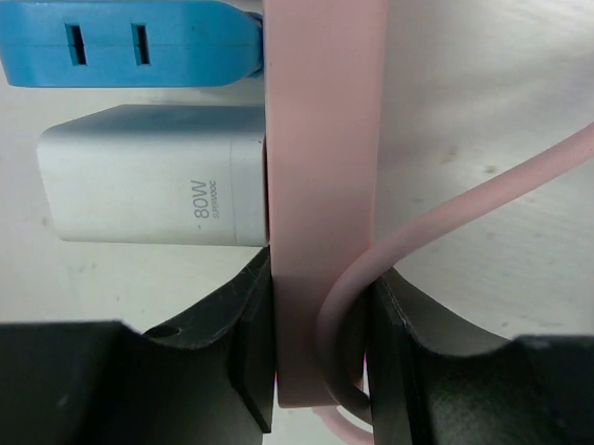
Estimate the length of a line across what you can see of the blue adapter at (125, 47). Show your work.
Actual size ≈ 1.8 cm
Endpoints: (125, 0), (125, 87)
Size in the image = 87 − 0 = 87 px
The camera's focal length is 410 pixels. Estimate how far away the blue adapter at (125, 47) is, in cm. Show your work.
Depth = focal length × actual size / size in the image = 410 × 1.8 / 87 = 8.5 cm
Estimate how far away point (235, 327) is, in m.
0.077
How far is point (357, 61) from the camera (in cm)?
9.8
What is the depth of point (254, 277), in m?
0.110
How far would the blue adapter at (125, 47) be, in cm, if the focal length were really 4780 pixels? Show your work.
Depth = focal length × actual size / size in the image = 4780 × 1.8 / 87 = 98.9 cm
